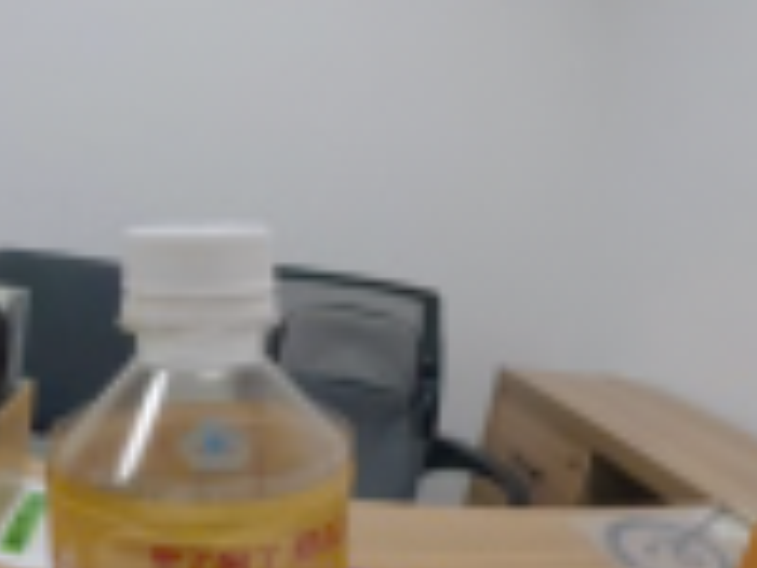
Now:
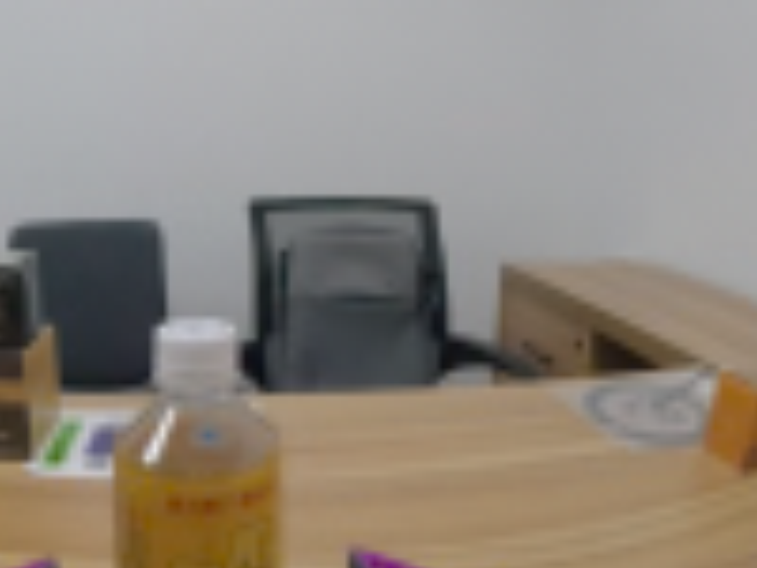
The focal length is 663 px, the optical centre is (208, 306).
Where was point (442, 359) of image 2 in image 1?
[427, 459]
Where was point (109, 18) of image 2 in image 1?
[131, 49]
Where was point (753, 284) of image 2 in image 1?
[752, 417]
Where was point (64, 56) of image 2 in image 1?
[77, 80]
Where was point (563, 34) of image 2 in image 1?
[589, 138]
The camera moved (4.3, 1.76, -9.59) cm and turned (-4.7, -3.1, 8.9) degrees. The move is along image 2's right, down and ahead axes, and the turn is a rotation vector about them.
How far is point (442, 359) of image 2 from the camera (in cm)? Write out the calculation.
In image 1: (427, 459)
Lens distortion: too large to triangulate
Estimated depth ≈ 129.3 cm
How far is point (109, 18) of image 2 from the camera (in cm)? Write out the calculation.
In image 1: (131, 49)
Lens distortion: too large to triangulate
Estimated depth ≈ 161.6 cm
